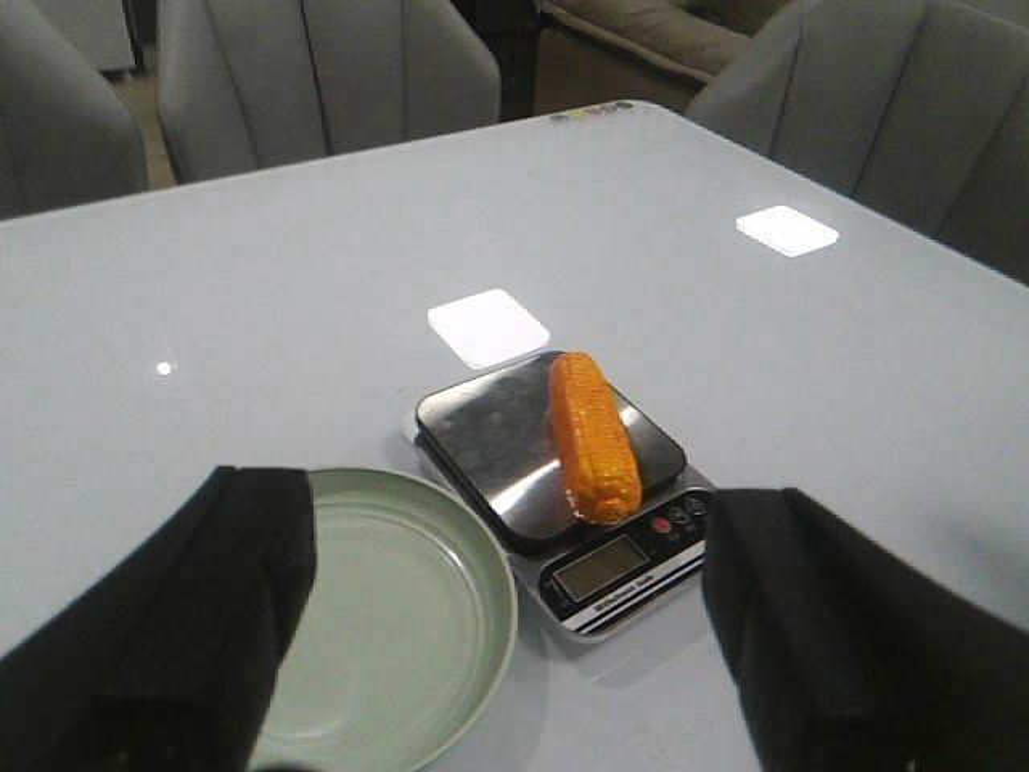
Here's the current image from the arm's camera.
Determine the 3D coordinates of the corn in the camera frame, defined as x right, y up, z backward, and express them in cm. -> (4.5, -5.6, -43.9)
